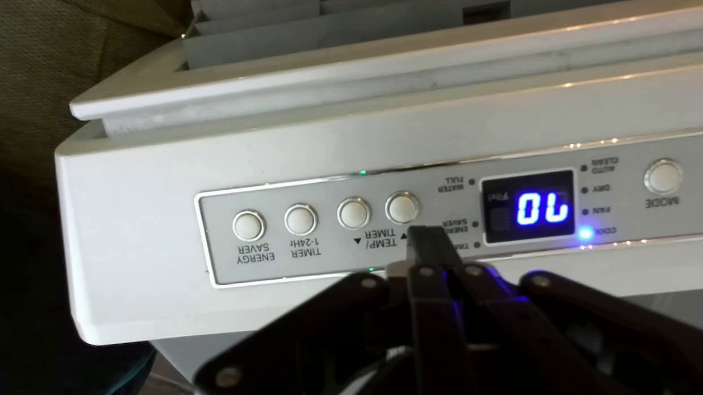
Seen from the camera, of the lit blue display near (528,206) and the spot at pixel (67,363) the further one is the spot at pixel (67,363).
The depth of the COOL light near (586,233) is 0.19 metres.
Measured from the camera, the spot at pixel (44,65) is 0.31 metres away.
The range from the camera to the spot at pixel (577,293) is 0.11 metres.
